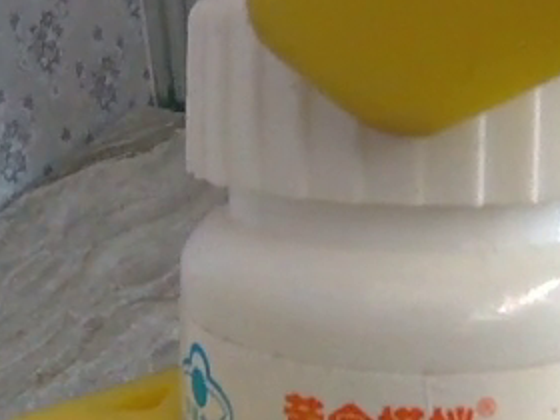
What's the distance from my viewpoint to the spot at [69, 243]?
57.7 centimetres.

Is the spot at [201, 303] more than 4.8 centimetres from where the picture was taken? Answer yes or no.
Yes.

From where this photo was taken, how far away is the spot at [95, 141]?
68.6 centimetres.

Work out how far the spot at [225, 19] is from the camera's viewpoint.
6.2 centimetres.

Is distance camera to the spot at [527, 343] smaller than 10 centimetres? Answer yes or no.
Yes.

